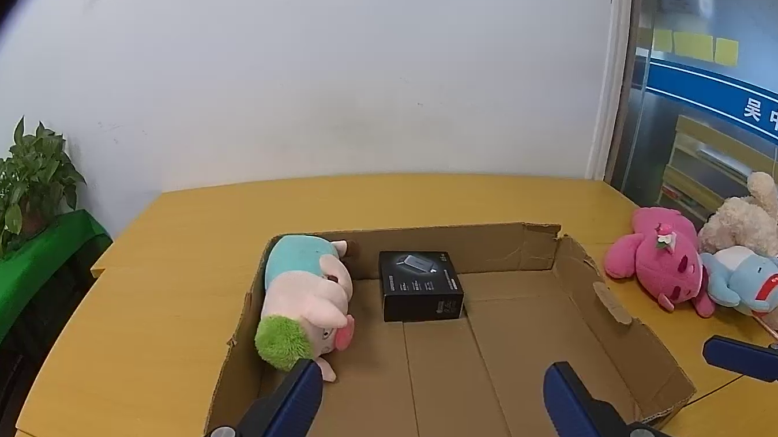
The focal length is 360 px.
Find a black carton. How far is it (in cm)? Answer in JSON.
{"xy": [421, 286], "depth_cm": 44.0}
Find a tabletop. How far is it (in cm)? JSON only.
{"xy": [159, 271], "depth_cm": 49.3}
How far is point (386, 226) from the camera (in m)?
0.670
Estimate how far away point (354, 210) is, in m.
0.720
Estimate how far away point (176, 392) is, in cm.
31.4
